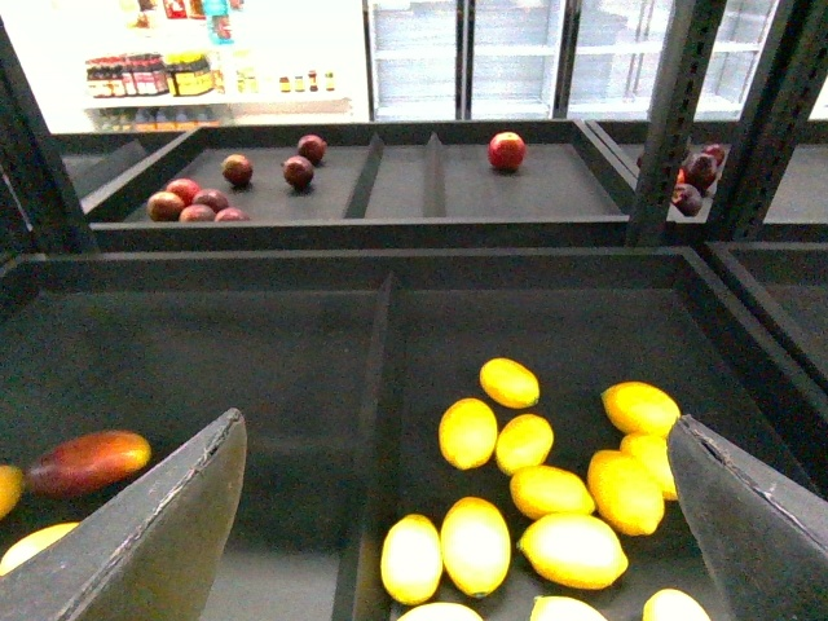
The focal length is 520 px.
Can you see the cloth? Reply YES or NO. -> NO.
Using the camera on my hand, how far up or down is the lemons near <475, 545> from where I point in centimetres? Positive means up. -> -35.0
